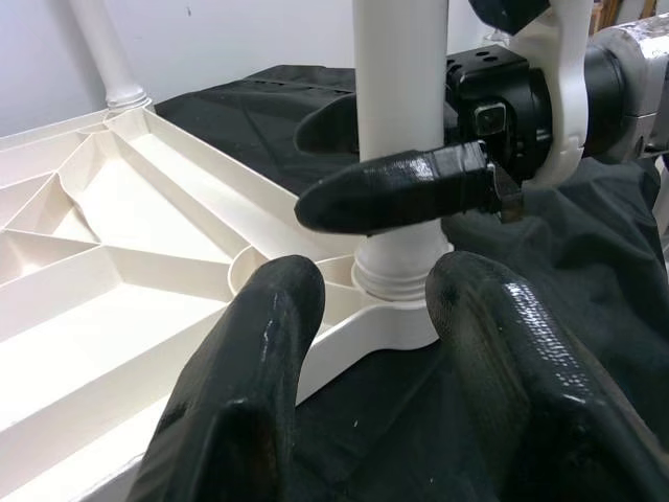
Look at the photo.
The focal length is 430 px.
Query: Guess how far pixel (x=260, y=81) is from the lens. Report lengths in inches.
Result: about 26.0 inches
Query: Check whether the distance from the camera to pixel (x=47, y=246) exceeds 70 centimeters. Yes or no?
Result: no
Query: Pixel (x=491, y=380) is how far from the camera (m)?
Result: about 0.066 meters
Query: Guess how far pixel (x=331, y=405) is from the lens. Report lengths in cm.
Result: about 18.0 centimeters
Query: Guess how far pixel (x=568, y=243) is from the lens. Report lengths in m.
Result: about 0.263 meters
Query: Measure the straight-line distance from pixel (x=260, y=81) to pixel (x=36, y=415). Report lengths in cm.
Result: about 60.7 centimeters
